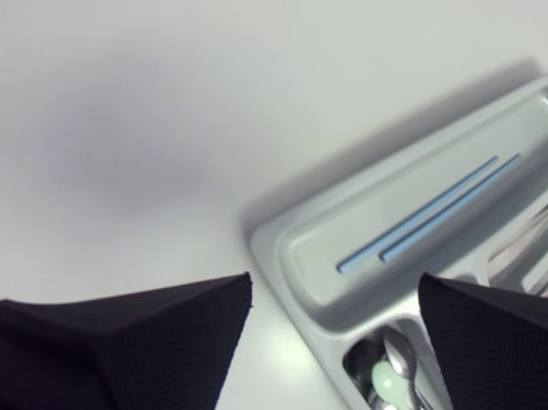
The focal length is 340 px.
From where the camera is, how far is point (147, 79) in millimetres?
235

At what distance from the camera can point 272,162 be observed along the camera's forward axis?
23.9 centimetres

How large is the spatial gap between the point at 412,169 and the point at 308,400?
0.193m

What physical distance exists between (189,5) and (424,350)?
32.2 cm

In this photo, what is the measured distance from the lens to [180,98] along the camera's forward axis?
0.236 meters

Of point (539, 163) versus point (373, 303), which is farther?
point (539, 163)

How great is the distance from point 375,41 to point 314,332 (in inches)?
9.17

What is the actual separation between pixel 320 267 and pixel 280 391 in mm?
97

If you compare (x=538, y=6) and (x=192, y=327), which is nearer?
(x=192, y=327)

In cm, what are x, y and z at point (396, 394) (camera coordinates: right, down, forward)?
(8.3, 14.1, 21.3)

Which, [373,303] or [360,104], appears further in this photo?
[360,104]

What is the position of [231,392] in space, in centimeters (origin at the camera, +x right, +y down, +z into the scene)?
(-3.5, 13.3, 21.9)

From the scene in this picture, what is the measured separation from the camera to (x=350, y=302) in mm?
229

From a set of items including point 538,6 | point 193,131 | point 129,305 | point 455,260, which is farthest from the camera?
point 538,6

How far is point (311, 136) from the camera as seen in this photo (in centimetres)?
24.3

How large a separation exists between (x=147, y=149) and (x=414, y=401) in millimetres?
271

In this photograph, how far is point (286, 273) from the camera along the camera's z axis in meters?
0.211

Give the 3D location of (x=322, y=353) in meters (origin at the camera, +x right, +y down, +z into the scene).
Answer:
(0.027, 0.093, 0.198)

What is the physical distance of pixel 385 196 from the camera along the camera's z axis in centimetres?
24.3

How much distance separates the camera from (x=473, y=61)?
26.9cm

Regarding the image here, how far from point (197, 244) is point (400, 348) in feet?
0.524

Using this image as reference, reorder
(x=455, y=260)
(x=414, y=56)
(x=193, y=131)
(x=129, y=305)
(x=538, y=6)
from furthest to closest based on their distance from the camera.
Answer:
(x=538, y=6), (x=414, y=56), (x=193, y=131), (x=455, y=260), (x=129, y=305)

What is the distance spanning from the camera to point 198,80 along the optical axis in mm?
239
